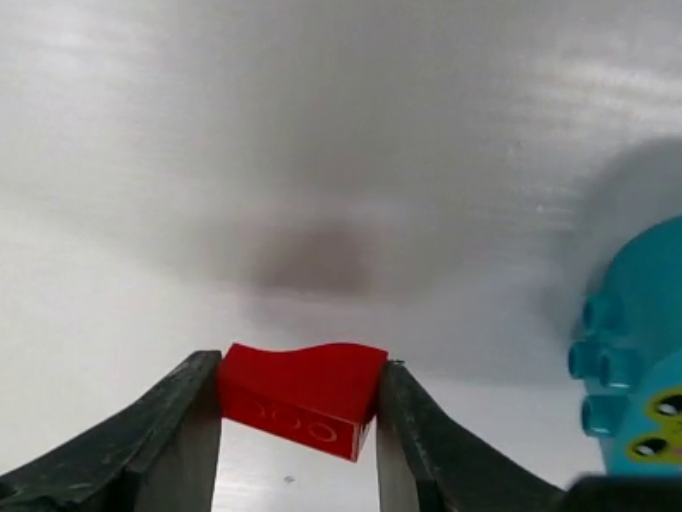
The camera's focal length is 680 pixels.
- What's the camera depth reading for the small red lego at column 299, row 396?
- 5.5 inches
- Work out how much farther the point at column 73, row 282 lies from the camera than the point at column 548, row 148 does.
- 1.2 inches
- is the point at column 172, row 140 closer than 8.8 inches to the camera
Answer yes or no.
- yes
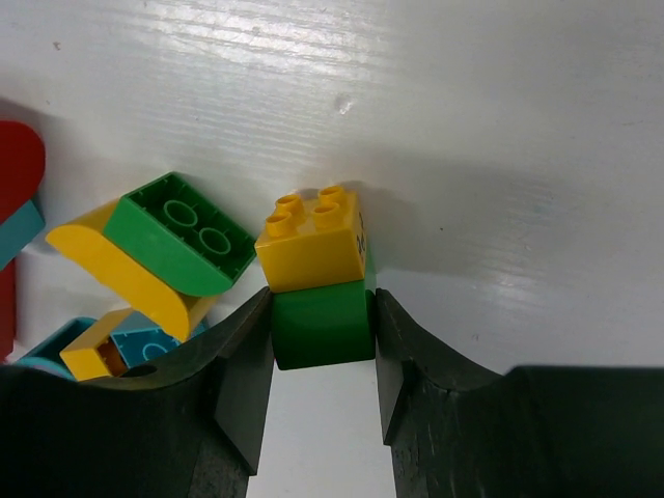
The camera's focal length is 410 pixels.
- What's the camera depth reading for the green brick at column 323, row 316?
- 5.0 inches
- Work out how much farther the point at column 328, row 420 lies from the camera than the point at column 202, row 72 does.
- 2.4 inches
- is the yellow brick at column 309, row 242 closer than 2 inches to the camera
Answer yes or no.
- no
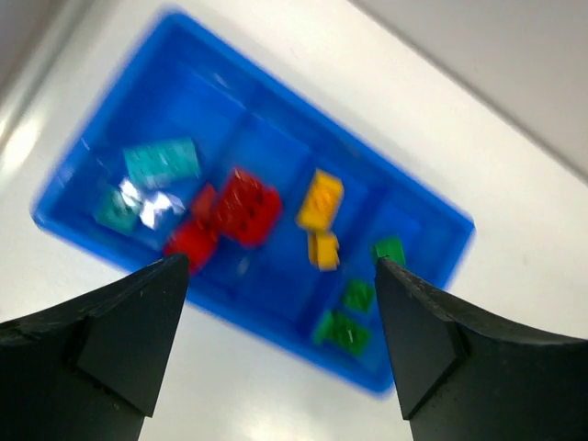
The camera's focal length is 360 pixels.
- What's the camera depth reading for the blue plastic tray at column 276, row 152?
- 15.1 inches
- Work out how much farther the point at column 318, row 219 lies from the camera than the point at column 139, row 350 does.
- 10.9 inches
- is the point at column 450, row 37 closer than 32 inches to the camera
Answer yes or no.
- yes
